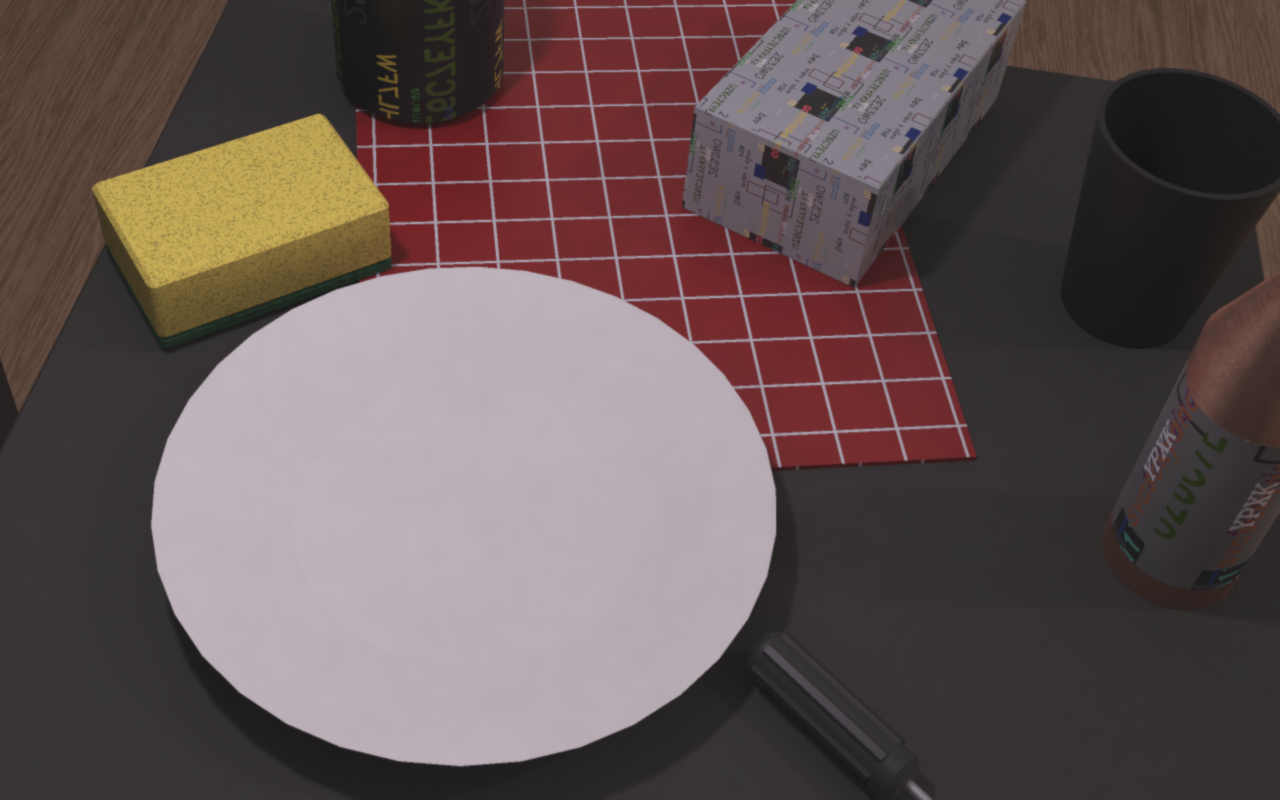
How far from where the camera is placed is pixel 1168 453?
0.62 m

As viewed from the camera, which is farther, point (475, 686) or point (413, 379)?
point (413, 379)

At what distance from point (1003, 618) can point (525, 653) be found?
194 millimetres

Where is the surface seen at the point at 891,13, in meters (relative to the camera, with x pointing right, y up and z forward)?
(0.124, 0.191, 0.805)

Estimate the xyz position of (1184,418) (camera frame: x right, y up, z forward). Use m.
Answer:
(0.202, -0.007, 0.605)

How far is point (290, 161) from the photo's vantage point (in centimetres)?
73.6

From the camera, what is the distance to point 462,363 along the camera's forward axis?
710 mm

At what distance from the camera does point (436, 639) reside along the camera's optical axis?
0.62 meters

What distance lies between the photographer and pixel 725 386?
0.69 m

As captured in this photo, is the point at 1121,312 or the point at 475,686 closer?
the point at 475,686

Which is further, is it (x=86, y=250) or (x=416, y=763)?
(x=86, y=250)

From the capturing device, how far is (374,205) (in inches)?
28.42

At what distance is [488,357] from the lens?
0.71 m

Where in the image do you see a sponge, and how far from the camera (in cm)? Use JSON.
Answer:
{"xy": [243, 228], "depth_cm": 70.6}

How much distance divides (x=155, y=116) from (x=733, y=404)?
1228 millimetres

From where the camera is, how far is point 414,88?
796mm

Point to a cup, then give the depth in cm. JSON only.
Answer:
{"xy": [1155, 224], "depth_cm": 69.2}

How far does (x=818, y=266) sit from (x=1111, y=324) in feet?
0.45

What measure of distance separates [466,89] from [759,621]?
32.0 cm
